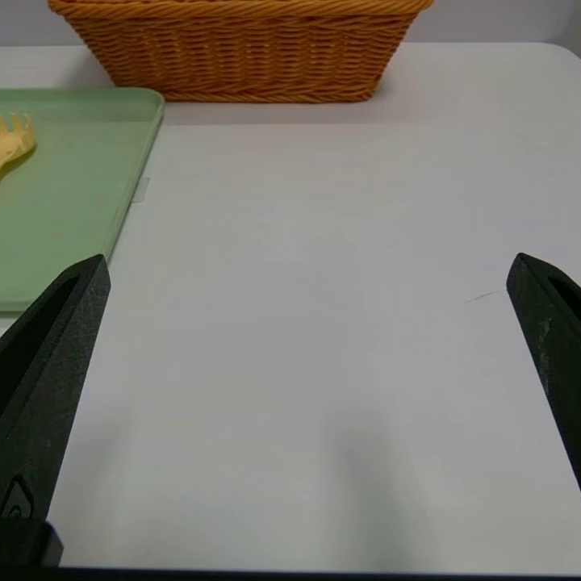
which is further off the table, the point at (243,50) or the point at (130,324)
The point at (243,50) is higher.

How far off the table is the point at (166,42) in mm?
It's 55 millimetres up.

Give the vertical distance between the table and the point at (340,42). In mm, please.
Its height is 55 millimetres.

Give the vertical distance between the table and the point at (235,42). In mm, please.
It's 55 millimetres up.

